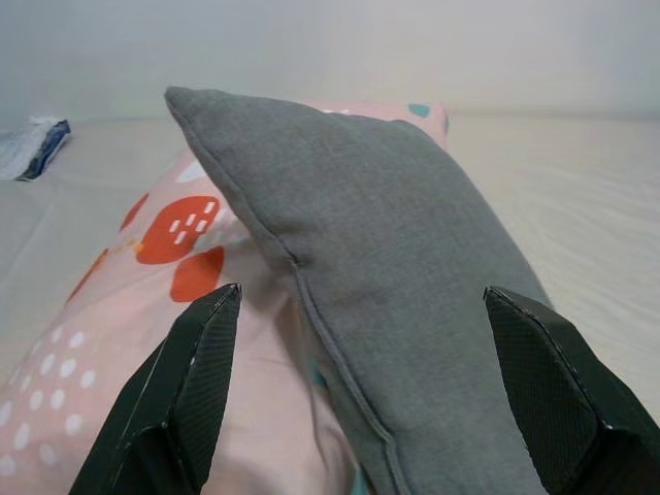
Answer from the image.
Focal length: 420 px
Seen from the camera, the surface at <83, 144> lies at a depth of 83.5 cm.
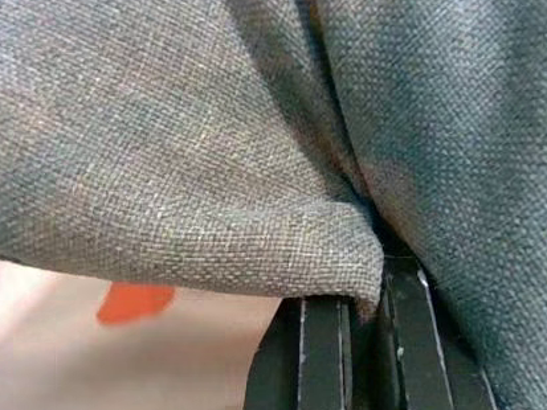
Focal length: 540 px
Seen from the camera, the surface at <427, 103> lies at a depth of 7.2 cm.
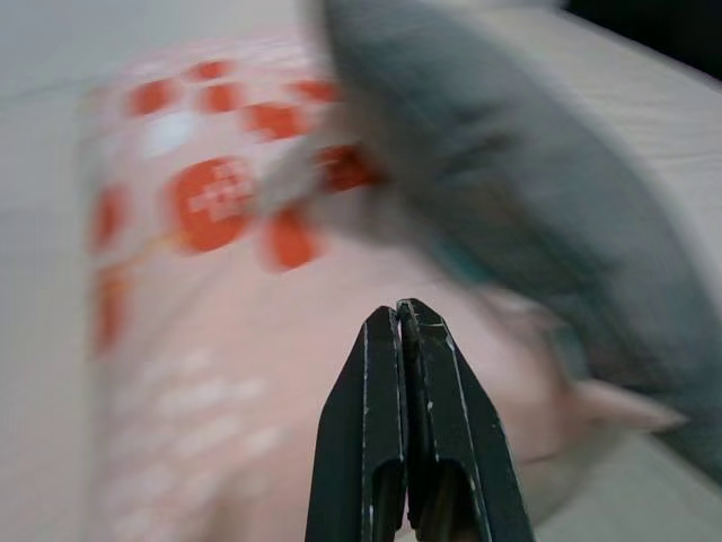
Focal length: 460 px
Seen from the camera, the surface at <623, 405> lies at a depth of 30.4 cm.
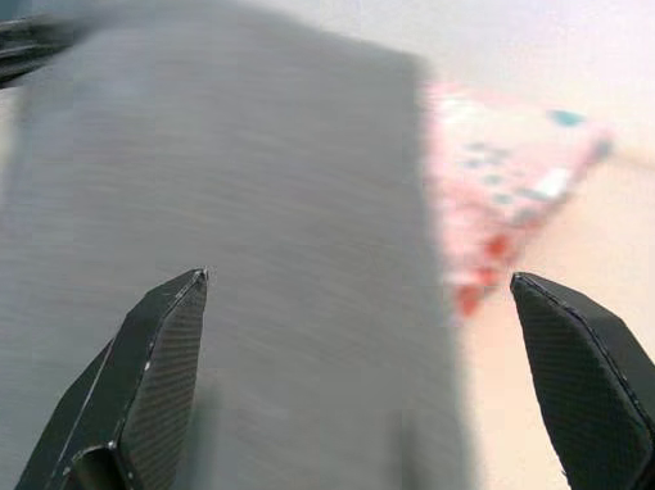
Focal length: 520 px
Seen from the camera, the surface at <541, 213> lies at a depth of 52.2 cm.
